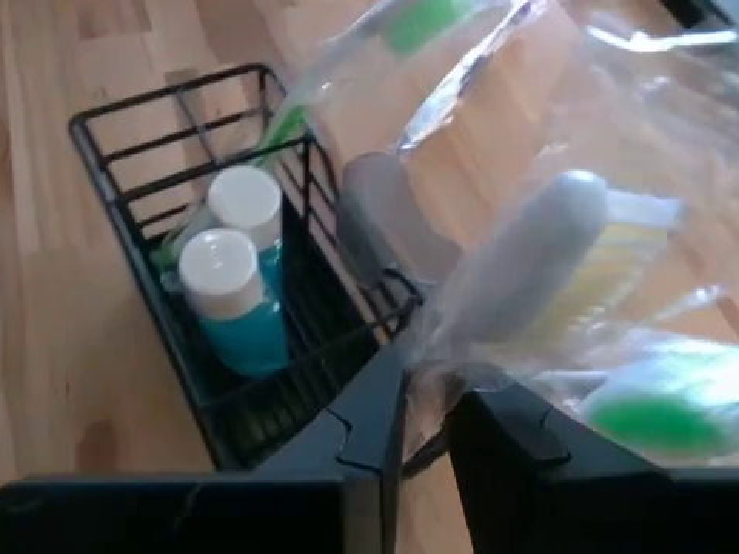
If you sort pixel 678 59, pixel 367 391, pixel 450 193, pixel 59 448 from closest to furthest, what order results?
pixel 367 391, pixel 59 448, pixel 450 193, pixel 678 59

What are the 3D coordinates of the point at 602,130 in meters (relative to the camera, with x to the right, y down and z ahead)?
(0.162, -0.102, 0.341)

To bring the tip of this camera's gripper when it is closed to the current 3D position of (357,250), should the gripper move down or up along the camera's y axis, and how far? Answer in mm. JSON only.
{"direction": "up", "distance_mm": 28}

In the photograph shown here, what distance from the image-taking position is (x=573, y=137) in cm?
33.4

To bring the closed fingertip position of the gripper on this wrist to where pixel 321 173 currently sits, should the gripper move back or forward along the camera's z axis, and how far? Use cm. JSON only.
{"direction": "forward", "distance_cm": 7.8}

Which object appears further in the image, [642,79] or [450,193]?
[642,79]

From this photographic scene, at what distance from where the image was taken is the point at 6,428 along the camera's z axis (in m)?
0.21

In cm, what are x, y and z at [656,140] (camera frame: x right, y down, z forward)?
(20.0, -9.5, 34.2)

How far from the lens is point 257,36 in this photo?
0.34 m

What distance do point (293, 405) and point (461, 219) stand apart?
14.3cm

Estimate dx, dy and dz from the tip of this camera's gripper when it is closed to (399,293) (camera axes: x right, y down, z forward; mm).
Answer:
(-3, -13, 57)

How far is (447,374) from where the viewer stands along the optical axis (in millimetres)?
90

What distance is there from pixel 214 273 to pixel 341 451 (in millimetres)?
98

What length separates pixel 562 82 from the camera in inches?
13.97

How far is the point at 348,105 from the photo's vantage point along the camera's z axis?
12.66 inches

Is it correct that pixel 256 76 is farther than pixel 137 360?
Yes

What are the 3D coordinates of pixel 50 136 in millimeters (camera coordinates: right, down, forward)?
(-181, -80, 285)

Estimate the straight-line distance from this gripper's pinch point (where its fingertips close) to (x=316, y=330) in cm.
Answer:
14.2

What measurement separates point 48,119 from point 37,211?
0.06 meters

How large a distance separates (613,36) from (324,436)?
429 millimetres

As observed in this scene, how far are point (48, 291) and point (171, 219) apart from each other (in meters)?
0.07

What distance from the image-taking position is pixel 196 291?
5.76 inches

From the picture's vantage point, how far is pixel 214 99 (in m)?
0.31

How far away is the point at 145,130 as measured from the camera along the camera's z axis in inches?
11.60

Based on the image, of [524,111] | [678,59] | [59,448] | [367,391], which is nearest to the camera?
[367,391]

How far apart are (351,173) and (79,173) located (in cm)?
18.2
